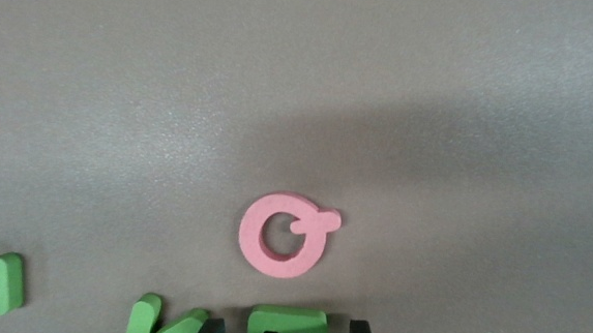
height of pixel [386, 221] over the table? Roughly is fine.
roughly 0 millimetres

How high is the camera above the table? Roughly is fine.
roughly 156 millimetres

